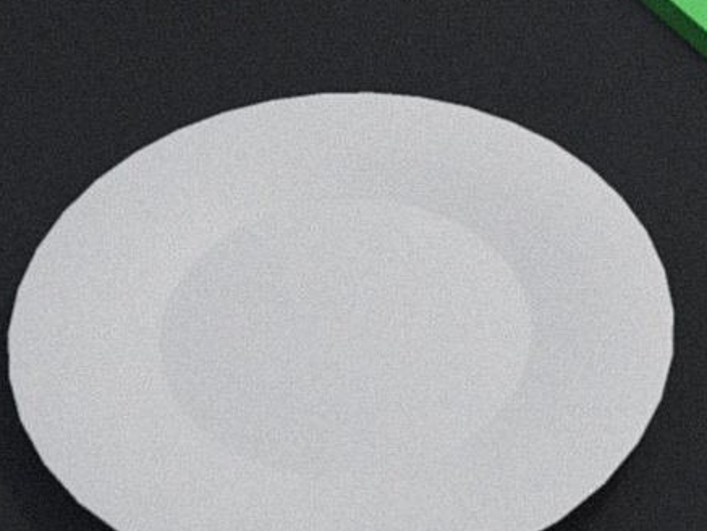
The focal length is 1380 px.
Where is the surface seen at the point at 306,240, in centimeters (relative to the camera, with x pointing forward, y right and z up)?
(57.3, -1.9, 1.0)

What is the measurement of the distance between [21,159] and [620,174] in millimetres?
263

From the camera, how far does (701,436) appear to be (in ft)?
1.636

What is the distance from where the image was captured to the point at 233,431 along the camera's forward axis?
50.5 cm

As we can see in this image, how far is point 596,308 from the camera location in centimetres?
52.9

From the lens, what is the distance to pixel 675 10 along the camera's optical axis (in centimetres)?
66.4

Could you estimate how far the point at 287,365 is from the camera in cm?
52.6

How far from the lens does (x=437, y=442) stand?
1.632ft

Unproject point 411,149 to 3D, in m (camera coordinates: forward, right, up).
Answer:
(0.598, 0.025, 0.050)

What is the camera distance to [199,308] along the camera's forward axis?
54.9cm

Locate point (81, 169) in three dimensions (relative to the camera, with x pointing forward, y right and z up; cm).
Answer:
(61.5, -11.8, 4.2)

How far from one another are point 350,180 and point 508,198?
6.9cm

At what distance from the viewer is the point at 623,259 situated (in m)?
0.541

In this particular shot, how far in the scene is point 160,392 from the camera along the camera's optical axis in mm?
518
